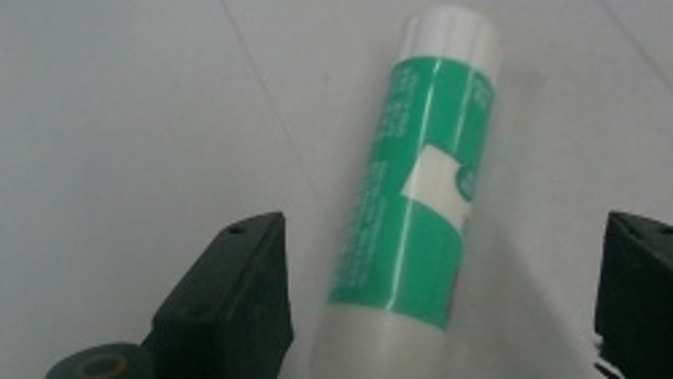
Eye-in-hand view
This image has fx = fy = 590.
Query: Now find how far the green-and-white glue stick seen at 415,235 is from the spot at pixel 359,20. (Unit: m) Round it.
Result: 0.08
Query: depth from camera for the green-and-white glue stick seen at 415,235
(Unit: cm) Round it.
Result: 11
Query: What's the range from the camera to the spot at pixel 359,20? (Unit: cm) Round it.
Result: 16
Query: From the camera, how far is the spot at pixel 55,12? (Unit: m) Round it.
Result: 0.18
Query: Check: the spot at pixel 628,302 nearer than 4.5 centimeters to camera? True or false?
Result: false
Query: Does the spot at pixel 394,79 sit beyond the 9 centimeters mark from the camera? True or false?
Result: true
